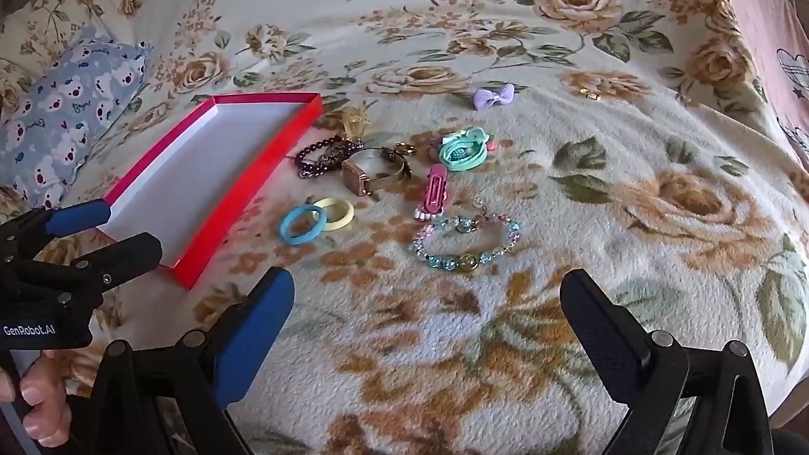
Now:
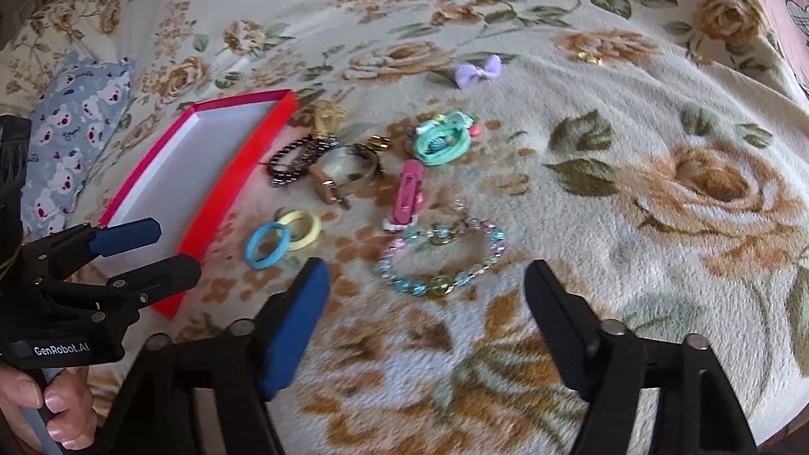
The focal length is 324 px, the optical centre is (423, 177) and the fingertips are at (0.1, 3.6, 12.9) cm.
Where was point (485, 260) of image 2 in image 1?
[504, 244]
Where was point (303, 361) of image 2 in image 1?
[339, 325]
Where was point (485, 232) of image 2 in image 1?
[502, 224]
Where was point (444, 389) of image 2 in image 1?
[473, 346]
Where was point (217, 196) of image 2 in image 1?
[242, 182]
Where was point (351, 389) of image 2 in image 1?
[387, 348]
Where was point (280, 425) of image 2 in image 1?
[312, 387]
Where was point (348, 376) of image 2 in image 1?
[385, 336]
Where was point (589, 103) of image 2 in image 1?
[588, 131]
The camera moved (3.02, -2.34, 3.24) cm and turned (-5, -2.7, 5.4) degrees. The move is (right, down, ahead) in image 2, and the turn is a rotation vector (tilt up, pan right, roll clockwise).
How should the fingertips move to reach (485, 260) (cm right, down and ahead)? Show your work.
Same point in image 1: (504, 244)
Lens distortion: small
With the camera's turn undone = (504, 244) rotated by (5, 2.7, -5.4) degrees = (524, 207)
Shift in y = 207 - 260 = -53 px
Pixels from centre = 207 - 177 = 30 px
Depth = (focal length × move down - pixels from centre × move ahead) / shift = (324 × (-2.34) - 30 × 3.24) / (-53) = (-758.16 - 97.2) / (-53) = -855.36 / (-53) = 16.1 cm
Right of the camera ≈ 3.2 cm
Down from the camera ≈ 4.3 cm
From the fingertips = (right, down, depth) - fingertips = (3.2, 4.3, 16.1) - (0.1, 3.6, 12.9) = (3.1, 0.7, 3.2) cm
Between the fingers? no
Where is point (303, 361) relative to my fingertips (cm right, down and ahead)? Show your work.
Same point in image 1: (339, 325)
Lens distortion: too large to triangulate
Estimated depth ≈ 13.8 cm
Right of the camera ≈ -6.2 cm
Down from the camera ≈ 9.4 cm
From the fingertips = (right, down, depth) - fingertips = (-6.2, 9.4, 13.8) - (0.1, 3.6, 12.9) = (-6.3, 5.8, 0.9) cm
Between the fingers? no
